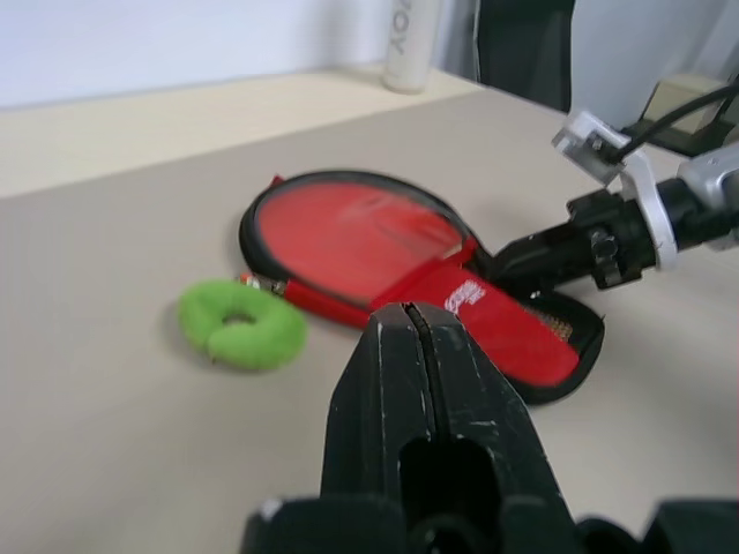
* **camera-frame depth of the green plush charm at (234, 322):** 27 cm.
